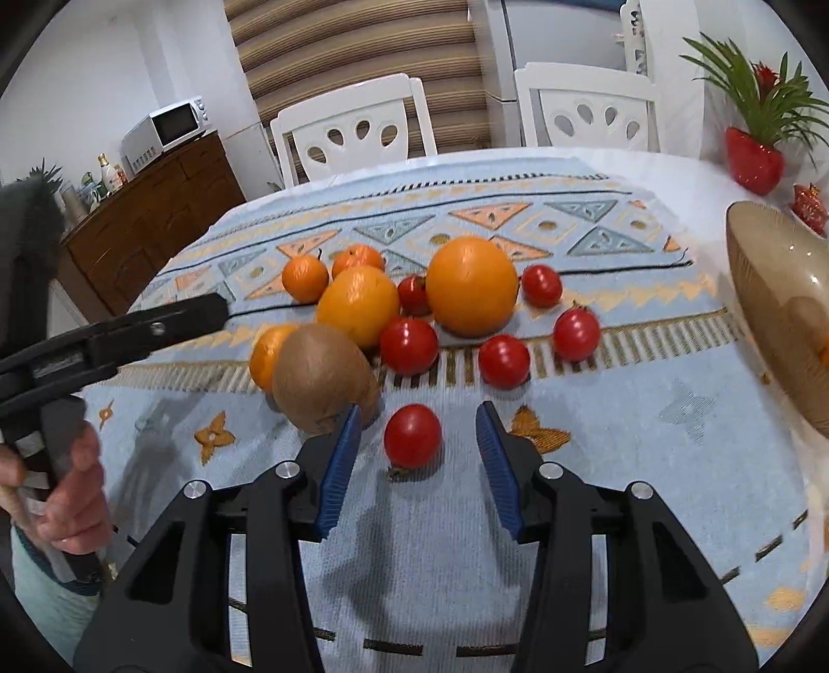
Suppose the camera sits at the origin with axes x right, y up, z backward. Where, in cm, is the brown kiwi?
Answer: (-4.0, -2.0, -13.9)
